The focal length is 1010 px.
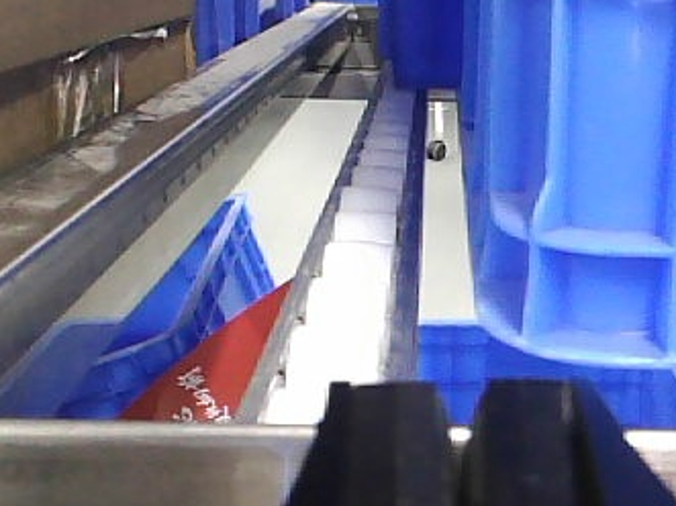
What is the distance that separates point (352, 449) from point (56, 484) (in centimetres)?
10.2

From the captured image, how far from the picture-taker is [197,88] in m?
0.54

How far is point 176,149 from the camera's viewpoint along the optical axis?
42.3cm

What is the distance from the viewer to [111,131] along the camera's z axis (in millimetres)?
437

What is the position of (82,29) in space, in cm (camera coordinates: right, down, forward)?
(-10.6, -9.4, 43.0)

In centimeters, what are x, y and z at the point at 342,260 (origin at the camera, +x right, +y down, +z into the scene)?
(0.1, 0.2, 35.9)

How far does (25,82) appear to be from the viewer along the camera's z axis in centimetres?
38.3

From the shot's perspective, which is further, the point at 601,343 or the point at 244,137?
the point at 244,137

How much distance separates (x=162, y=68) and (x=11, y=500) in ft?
1.36

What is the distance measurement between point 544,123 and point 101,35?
0.28 meters

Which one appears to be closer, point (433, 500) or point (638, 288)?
point (433, 500)

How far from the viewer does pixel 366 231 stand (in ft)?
1.27

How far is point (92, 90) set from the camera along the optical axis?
46.8 centimetres

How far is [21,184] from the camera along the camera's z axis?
346 mm

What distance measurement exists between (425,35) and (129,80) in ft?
0.65

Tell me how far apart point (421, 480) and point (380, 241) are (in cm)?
28.8

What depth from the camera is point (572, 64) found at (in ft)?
0.70

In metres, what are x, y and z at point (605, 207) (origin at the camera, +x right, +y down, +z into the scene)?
(0.059, -0.010, 0.218)

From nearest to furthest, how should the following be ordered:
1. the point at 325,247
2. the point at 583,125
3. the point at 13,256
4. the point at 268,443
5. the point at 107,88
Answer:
the point at 268,443
the point at 583,125
the point at 13,256
the point at 325,247
the point at 107,88

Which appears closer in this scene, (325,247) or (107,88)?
(325,247)

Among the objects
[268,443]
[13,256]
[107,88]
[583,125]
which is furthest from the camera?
[107,88]

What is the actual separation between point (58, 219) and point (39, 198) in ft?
0.05

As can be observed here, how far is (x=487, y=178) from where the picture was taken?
270 millimetres
